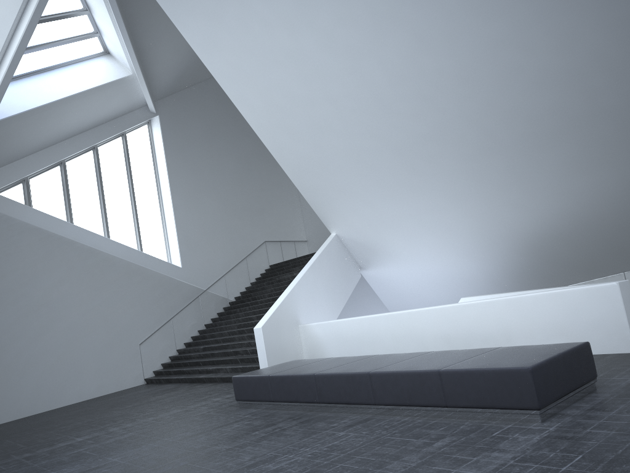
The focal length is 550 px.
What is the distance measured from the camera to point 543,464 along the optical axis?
443 cm

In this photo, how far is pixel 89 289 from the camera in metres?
16.7

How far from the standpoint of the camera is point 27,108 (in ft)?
46.9

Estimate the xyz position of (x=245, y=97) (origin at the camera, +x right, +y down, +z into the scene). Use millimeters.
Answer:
(-1733, -3474, 13662)

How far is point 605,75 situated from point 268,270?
17288 millimetres

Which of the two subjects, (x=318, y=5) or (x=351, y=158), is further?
(x=351, y=158)

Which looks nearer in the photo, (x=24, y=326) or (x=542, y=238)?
(x=542, y=238)

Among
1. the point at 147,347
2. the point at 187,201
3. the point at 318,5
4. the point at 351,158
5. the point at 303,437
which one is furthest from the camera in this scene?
the point at 187,201

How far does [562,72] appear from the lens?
860 centimetres

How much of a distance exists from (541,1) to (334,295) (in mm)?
10858

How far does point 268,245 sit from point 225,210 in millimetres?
2926

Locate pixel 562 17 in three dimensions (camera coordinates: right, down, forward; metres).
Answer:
(3.54, -3.14, 7.82)

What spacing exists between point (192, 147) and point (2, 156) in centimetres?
797

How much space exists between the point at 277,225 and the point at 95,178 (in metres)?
9.18

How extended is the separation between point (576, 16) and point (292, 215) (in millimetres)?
19703

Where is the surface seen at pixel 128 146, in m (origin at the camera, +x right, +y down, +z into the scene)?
(-6.79, -3.26, 19.85)

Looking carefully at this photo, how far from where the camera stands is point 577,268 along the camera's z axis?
42.7ft

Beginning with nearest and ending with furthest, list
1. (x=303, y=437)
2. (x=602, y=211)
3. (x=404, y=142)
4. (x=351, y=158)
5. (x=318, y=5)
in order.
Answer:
(x=303, y=437), (x=318, y=5), (x=602, y=211), (x=404, y=142), (x=351, y=158)

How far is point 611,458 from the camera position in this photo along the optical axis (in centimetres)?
428

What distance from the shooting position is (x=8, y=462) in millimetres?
8529

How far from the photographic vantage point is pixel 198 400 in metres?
11.6

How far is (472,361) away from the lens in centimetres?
659

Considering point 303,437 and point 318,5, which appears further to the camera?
point 318,5
